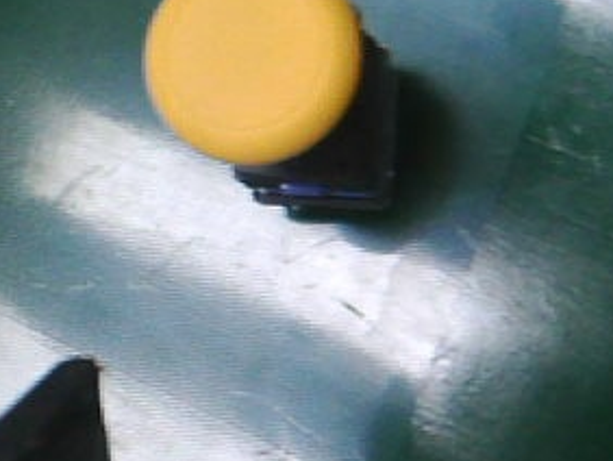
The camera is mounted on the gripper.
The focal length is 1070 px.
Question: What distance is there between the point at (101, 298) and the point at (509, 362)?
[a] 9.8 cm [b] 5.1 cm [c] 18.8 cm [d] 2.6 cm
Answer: a

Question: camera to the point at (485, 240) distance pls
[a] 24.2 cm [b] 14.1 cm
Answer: a

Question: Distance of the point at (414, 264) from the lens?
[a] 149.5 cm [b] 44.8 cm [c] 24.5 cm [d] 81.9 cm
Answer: c

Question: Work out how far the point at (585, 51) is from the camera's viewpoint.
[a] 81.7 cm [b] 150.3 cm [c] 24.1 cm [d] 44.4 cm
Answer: c

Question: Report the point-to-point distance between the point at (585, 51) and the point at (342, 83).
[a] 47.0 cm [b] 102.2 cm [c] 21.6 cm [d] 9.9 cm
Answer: d

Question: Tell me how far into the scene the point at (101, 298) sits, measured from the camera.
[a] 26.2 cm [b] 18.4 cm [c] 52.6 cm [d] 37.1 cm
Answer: a

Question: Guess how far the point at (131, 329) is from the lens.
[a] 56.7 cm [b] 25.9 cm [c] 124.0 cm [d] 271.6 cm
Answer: b

